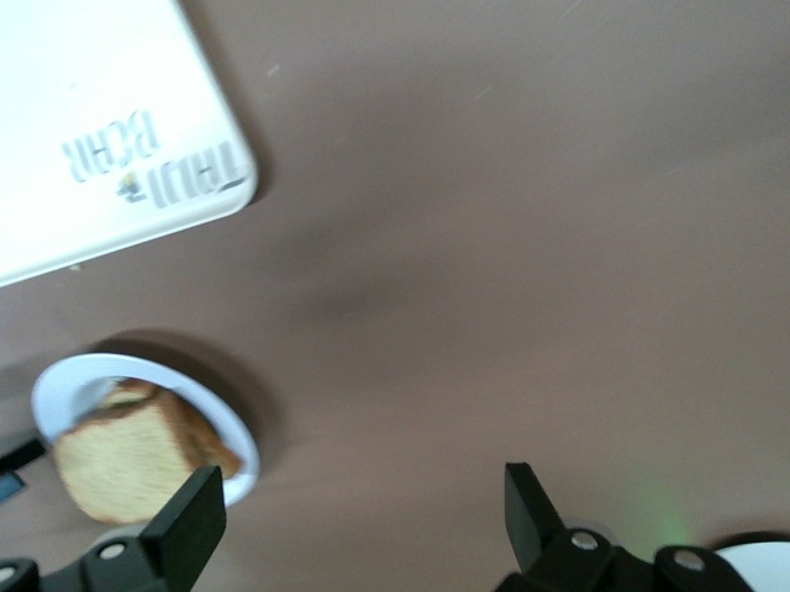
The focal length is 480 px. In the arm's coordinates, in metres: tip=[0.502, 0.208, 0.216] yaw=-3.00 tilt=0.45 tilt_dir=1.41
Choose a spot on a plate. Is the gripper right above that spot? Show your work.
Plate: at (69, 389)
Where the gripper would land: (422, 226)
Error right in the picture ~ -0.319 m
Error up in the picture ~ -0.161 m
Picture right, in the arm's axes = (cos(yaw), sin(yaw)) = (cos(-3.00), sin(-3.00)) = (-0.990, -0.141)
Picture up, in the arm's axes = (-sin(yaw), cos(yaw)) = (0.141, -0.990)
Move = error right * picture right + error up * picture up = -0.319 * (-0.990, -0.141) + (-0.161) * (0.141, -0.990) = (0.293, 0.204) m
New position = tip + move = (0.502, 0.208) + (0.293, 0.204) = (0.795, 0.412) m
Length of the move = sqrt(0.293**2 + 0.204**2) = 0.357 m
Lined up (within 0.02 m)? 0.357 >= 0.02, so no
